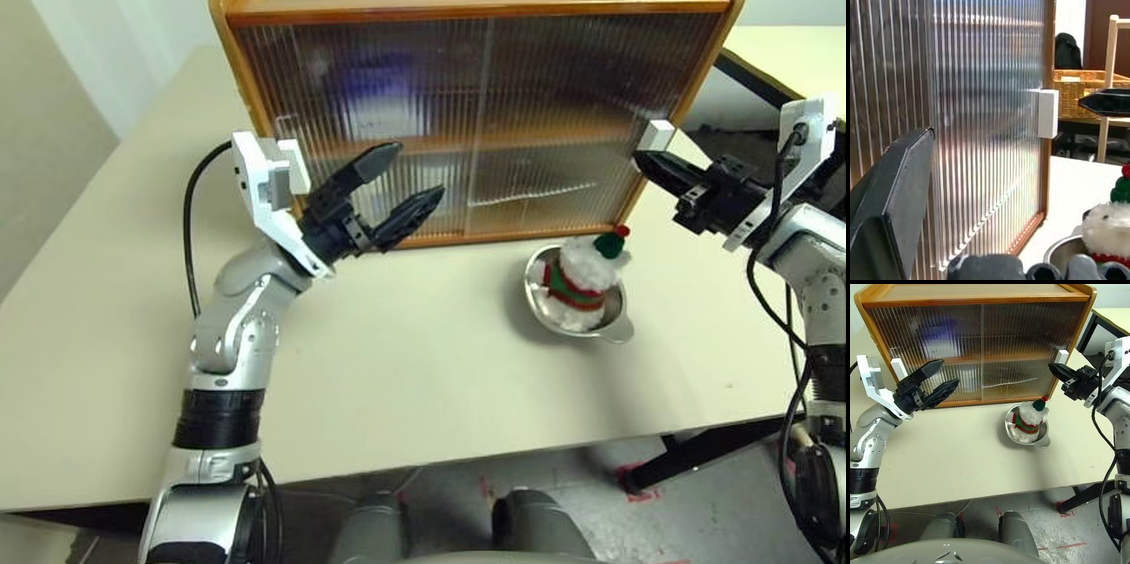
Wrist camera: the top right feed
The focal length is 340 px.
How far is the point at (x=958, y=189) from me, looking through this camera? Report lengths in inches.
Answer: approximately 11.6 inches
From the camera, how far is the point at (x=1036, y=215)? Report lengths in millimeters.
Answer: approximately 494 millimeters
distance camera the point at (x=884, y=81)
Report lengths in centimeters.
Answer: approximately 20.9 centimeters
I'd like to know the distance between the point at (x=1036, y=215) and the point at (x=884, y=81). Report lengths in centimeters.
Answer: approximately 34.4 centimeters
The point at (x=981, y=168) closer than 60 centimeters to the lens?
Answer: yes
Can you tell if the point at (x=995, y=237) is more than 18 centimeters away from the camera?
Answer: yes
